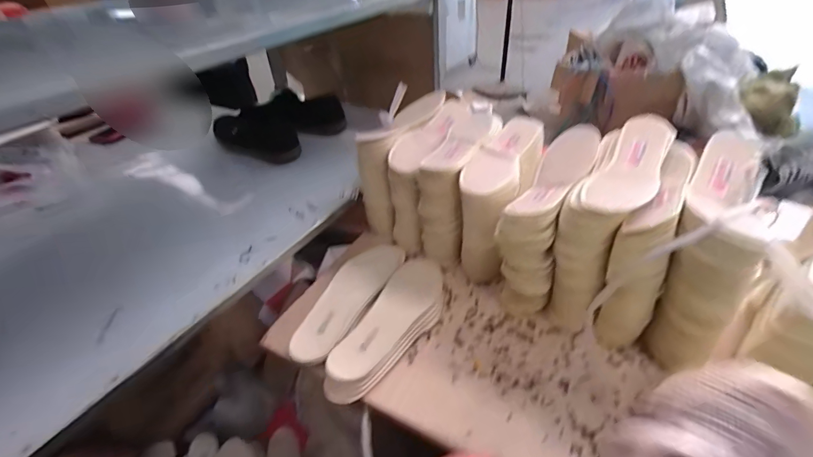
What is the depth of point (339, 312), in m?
0.62
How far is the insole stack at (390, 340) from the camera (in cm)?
59.9
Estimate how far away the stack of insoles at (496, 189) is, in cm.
67.0
